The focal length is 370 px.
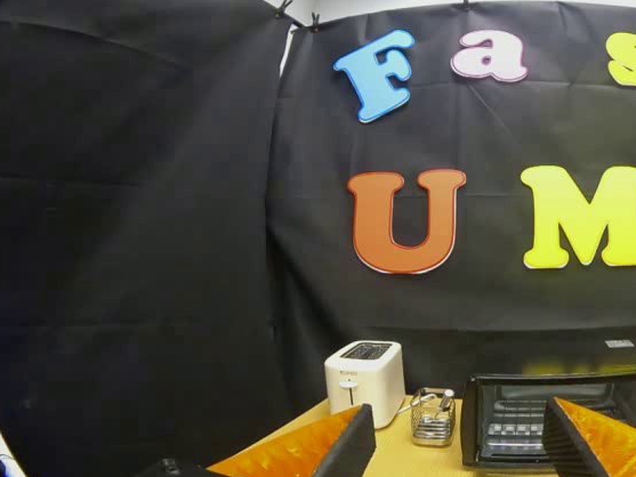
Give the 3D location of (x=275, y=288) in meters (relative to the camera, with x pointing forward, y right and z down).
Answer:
(1.101, -0.134, 0.165)

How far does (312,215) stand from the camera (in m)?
1.065

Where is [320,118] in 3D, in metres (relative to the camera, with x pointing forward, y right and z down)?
(1.108, -0.017, -0.425)

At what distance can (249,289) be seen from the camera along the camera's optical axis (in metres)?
1.050

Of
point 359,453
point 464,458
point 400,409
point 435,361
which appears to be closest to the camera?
point 359,453

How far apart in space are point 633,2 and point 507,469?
1.637m

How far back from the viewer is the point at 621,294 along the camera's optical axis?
2.151 feet

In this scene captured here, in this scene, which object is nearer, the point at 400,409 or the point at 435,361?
the point at 400,409

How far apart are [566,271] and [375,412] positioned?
610 mm

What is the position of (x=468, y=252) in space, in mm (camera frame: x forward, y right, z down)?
(868, 381, 41)

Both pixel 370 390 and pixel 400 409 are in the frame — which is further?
pixel 400 409

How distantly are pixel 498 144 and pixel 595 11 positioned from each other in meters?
0.708

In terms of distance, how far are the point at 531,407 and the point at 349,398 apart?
1.141ft

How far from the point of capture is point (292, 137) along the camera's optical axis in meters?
1.125

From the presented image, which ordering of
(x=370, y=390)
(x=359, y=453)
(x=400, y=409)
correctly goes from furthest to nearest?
1. (x=400, y=409)
2. (x=370, y=390)
3. (x=359, y=453)

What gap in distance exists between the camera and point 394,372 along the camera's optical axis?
0.700 metres

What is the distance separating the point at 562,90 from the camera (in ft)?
2.598

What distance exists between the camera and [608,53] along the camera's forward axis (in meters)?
0.719

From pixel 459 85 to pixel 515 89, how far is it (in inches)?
6.55

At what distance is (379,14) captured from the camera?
108.1 cm

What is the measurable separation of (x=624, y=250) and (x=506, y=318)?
377 millimetres

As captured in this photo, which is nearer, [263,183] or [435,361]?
[435,361]

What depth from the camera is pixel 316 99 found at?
3.679ft
